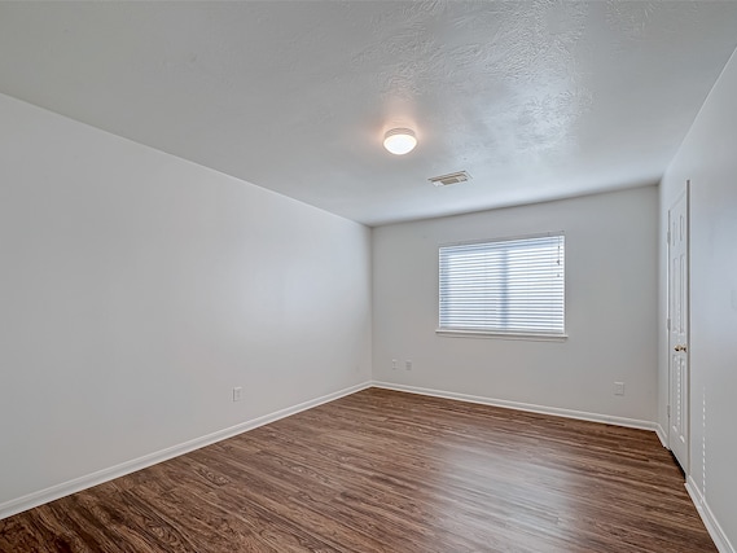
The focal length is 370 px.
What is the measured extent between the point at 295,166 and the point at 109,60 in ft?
5.09

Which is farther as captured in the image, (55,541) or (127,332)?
(127,332)

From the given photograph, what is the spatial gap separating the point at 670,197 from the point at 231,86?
3.51 m

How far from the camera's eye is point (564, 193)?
3.95 meters

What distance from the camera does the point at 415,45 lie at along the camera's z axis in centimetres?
172

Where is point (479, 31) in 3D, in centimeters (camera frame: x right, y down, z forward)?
(50, -109, 162)

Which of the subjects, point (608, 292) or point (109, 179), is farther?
point (608, 292)

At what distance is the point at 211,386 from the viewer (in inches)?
132

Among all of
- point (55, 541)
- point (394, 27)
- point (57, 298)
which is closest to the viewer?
point (394, 27)

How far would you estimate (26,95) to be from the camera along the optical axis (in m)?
2.21

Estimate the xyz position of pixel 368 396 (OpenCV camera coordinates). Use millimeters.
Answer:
(5, 1631, 4937)

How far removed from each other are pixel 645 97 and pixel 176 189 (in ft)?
11.2

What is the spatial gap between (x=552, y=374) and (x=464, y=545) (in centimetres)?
275

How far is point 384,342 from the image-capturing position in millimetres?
5478

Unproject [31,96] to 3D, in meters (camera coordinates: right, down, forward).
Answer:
(-2.03, -1.08, 2.22)

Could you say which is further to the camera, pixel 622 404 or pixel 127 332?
pixel 622 404

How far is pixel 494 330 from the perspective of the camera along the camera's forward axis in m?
4.56

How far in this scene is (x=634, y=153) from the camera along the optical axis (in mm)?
2888

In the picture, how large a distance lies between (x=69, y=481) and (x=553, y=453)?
11.7ft

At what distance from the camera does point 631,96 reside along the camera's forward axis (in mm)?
2107

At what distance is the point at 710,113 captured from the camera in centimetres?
207

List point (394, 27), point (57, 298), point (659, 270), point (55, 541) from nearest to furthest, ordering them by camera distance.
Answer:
point (394, 27) < point (55, 541) < point (57, 298) < point (659, 270)

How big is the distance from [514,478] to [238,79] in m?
3.15
